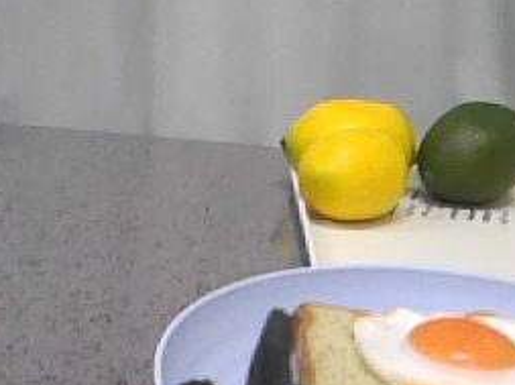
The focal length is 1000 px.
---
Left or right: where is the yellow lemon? right
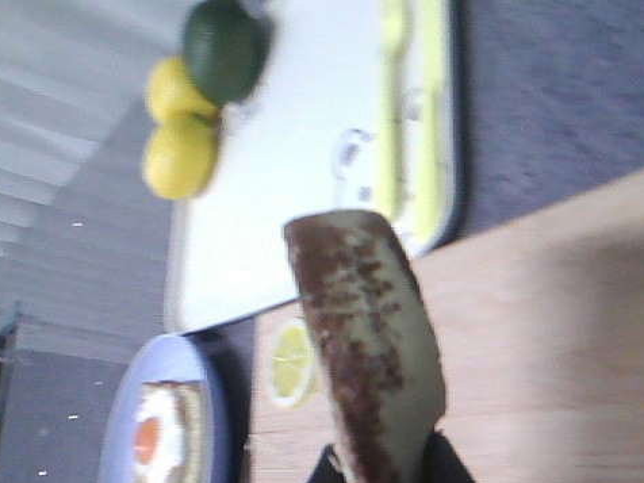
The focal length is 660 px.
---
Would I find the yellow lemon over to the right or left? left
